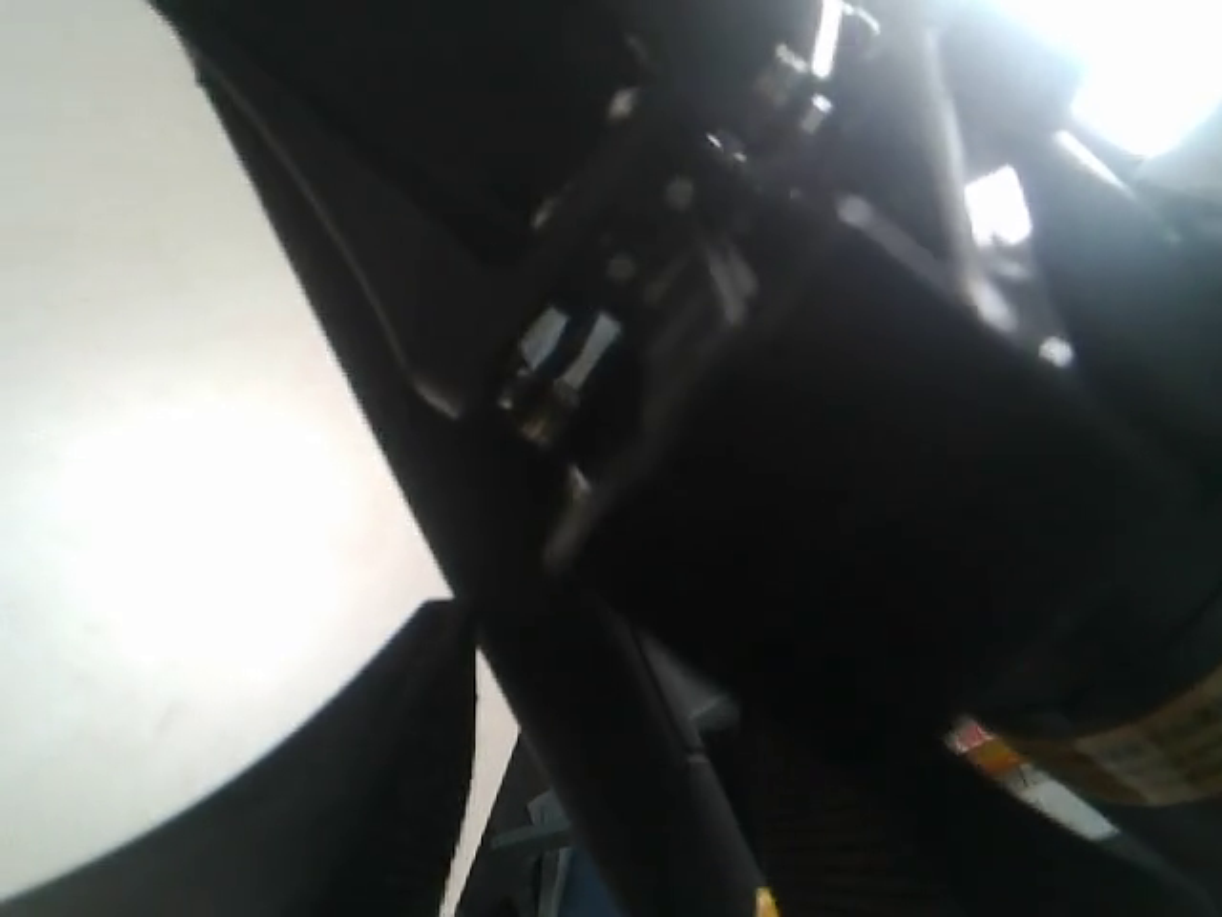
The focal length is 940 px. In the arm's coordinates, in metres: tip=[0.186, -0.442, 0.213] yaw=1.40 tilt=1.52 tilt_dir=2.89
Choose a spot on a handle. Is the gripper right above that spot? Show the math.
Handle: at (573, 705)
Going straight down, the gripper lands: below the image
Error right in the image ≈ -0.007 m
Error up in the image ≈ -0.012 m (measured parallel to the ground, though from here the point appears above the landing spot)
Image right, in the arm's axes = (cos(yaw), sin(yaw)) = (cos(1.40), sin(1.40)) = (0.170, 0.985)
Image up, in the arm's axes = (-sin(yaw), cos(yaw)) = (-0.985, 0.170)
Move = error right × image right + error up × image up = -0.007 × (0.170, 0.985) + (-0.012) × (-0.985, 0.170) = (0.011, -0.009) m
Goal = tip + move = (0.186, -0.442) + (0.011, -0.009) = (0.197, -0.451) m
Length of the move = √(0.011² + (-0.009)²) = 0.014 m
Lined up (within 0.02 m)? 0.014 < 0.02, so yes
